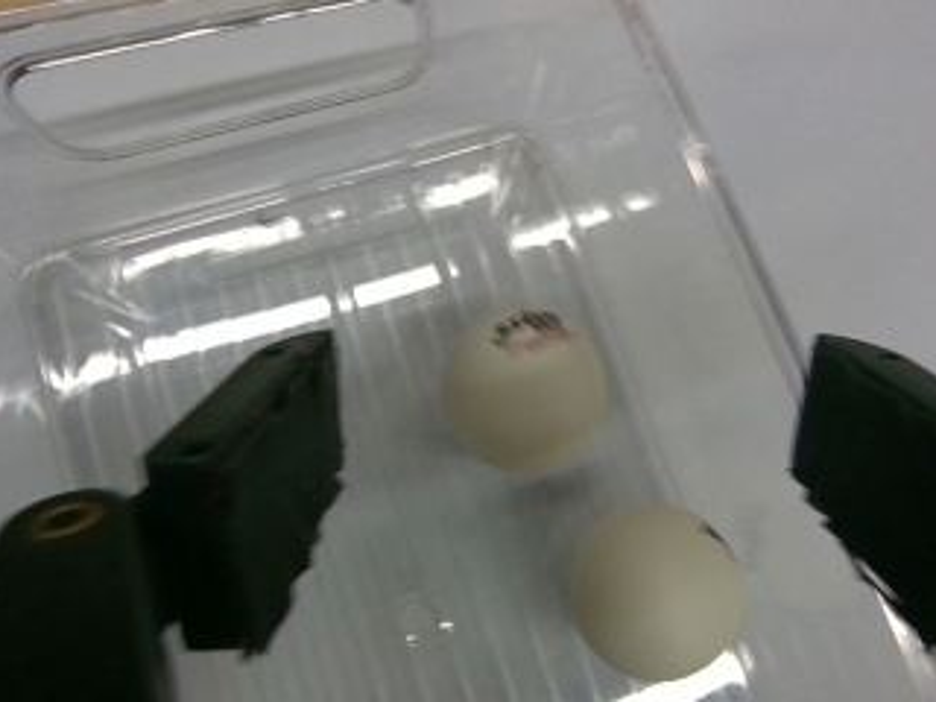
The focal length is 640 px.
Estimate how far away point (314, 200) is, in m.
0.184
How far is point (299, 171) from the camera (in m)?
0.186
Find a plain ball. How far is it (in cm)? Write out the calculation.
Pixel: (653, 589)
Endpoints: (580, 629), (732, 553)
Size in the image = sqrt((732 - 580)**2 + (629 - 553)**2) = 170 px
Physical size ~ 3.9 cm
Distance from the camera = focal length * physical size / size in the image = 640 * 3.9 / 170 = 14.7 cm
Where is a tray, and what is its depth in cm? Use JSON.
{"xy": [229, 276], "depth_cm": 17.7}
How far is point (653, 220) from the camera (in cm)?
19.4
